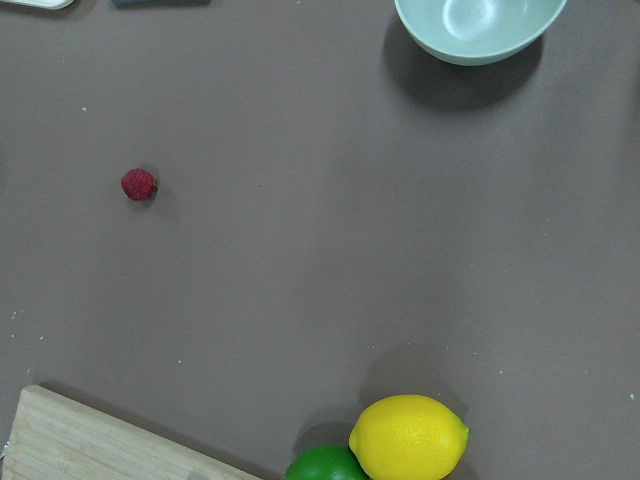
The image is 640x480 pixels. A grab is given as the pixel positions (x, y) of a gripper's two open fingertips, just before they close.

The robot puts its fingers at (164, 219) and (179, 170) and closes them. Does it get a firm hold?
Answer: No

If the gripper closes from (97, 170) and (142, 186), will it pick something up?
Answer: No

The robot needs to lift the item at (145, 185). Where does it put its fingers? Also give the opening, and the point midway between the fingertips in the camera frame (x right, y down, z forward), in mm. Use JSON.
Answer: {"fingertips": [[138, 211], [152, 162]], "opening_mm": 51, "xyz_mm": [-177, -52, 467]}

